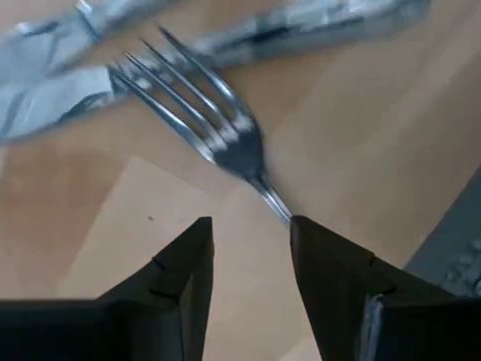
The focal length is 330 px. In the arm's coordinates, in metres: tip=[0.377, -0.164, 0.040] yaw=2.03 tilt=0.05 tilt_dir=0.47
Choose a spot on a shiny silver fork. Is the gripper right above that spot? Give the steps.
Shiny silver fork: pixel (237, 151)
Where the gripper would land: (245, 181)
Error right in the picture ~ -0.004 m
Error up in the picture ~ 0.014 m
Picture right, in the arm's axes = (cos(yaw), sin(yaw)) = (cos(2.03), sin(2.03)) = (-0.443, 0.896)
Picture up, in the arm's axes = (-sin(yaw), cos(yaw)) = (-0.896, -0.443)
Move = error right * picture right + error up * picture up = -0.004 * (-0.443, 0.896) + 0.014 * (-0.896, -0.443) = (-0.011, -0.010) m
New position = tip + move = (0.377, -0.164) + (-0.011, -0.010) = (0.366, -0.174) m
Length of the move = sqrt((-0.011)**2 + (-0.010)**2) = 0.015 m
Lined up (within 0.02 m)? 0.015 < 0.02, so yes
